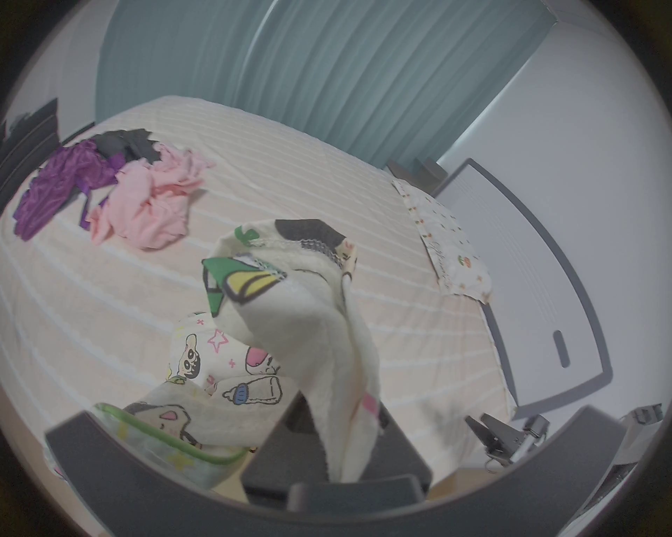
**Am I right that the point at (x=265, y=150) is closer to the camera than the point at (x=361, y=301), or not?**
no

**Is the camera closer to the point at (x=369, y=181) than to the point at (x=379, y=171)?**
yes

**please estimate depth for the point at (x=448, y=201)**
108.7 cm

**Find the depth of the point at (x=386, y=135).**
117.2 cm

